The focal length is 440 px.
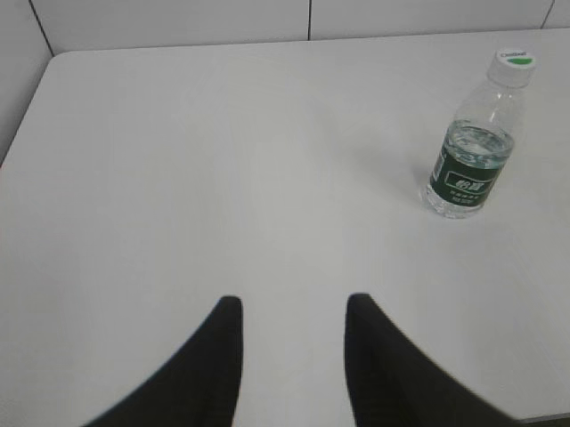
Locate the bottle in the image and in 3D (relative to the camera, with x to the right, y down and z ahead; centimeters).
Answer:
(469, 147), at (16.8, -4.7, 40.0)

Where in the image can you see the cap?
(514, 62)

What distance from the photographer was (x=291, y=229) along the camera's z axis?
44.4 centimetres

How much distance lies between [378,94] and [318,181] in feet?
0.62

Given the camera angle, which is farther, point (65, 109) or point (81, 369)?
point (65, 109)

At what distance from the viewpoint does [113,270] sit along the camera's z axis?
411mm

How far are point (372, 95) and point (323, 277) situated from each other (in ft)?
0.99

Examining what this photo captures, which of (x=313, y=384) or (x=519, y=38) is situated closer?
(x=313, y=384)

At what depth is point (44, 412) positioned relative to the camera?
12.91 inches

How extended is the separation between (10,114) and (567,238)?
65.4 cm

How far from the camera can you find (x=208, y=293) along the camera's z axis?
395 millimetres

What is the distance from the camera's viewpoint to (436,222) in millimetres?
451

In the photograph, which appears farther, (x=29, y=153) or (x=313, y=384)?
(x=29, y=153)

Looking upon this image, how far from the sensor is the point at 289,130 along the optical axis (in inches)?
21.71

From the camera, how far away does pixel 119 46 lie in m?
0.68

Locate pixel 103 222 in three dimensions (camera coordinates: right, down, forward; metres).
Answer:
(-0.185, 0.025, 0.450)

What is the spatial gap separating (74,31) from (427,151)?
53.5 cm

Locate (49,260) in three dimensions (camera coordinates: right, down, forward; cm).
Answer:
(-22.3, 5.8, 41.9)

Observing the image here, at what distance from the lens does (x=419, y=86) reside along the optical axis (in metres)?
0.61
